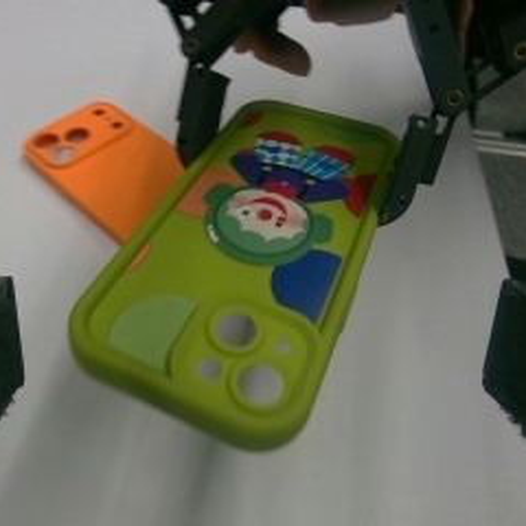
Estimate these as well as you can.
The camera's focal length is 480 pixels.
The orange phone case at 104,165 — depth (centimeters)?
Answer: 30.3
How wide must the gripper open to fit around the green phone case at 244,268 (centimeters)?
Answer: 7.4
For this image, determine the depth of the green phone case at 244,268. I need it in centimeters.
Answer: 15.7
